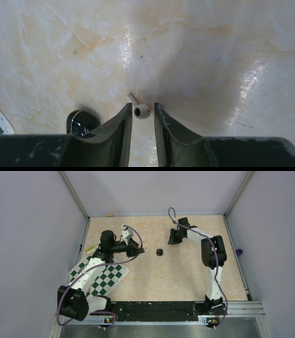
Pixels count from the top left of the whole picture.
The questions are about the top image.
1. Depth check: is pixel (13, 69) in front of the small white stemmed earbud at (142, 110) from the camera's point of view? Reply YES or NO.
NO
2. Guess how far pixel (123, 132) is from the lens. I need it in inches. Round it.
Depth: 3 inches.
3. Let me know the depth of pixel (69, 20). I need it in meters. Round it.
Estimated at 0.16 meters.
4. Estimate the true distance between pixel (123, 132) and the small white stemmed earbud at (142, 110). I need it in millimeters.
About 66 millimeters apart.
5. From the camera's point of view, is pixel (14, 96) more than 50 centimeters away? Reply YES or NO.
NO
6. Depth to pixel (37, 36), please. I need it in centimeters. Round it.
19 centimeters from the camera.
